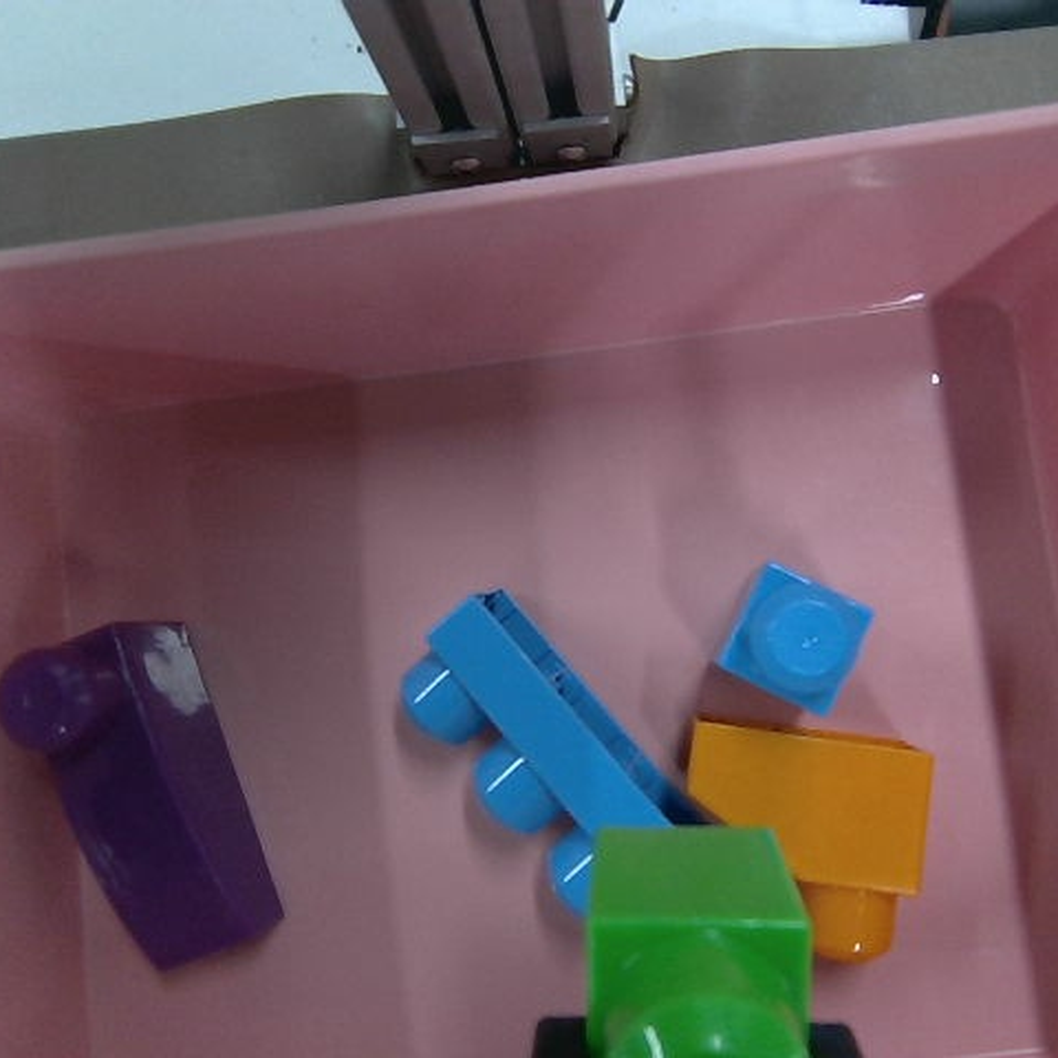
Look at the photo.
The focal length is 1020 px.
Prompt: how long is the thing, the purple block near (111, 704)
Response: It comes to about 9.5 centimeters.

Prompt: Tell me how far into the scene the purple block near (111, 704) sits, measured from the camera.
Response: Maybe 26.8 centimeters.

